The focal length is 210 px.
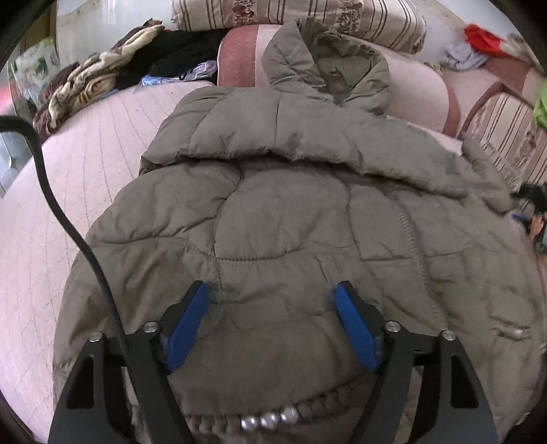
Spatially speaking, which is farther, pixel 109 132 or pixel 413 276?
pixel 109 132

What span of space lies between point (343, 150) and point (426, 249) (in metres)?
0.111

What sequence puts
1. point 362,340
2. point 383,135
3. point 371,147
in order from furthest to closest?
point 383,135 > point 371,147 > point 362,340

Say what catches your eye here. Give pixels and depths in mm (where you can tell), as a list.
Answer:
- zip [410, 239]: 137 mm
- pink sofa seat [68, 178]

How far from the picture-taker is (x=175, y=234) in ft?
0.406

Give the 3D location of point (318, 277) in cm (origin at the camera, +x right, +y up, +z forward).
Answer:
(2.4, -2.7, 11.0)

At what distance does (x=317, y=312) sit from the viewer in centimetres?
9.8

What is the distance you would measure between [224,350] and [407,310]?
0.332 ft

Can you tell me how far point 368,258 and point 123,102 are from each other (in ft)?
1.954

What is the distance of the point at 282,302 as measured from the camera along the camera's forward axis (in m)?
0.100

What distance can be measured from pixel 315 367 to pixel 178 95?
0.528m

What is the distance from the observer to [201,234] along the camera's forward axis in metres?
0.125

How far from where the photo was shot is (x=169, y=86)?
403 millimetres

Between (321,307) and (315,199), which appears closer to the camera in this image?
(321,307)

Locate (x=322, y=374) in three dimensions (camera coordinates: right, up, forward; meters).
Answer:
(0.022, -0.066, 0.077)

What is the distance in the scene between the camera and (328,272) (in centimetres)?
11.2

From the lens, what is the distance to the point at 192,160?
0.542 feet

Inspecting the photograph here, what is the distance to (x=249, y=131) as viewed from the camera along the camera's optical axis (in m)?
0.164
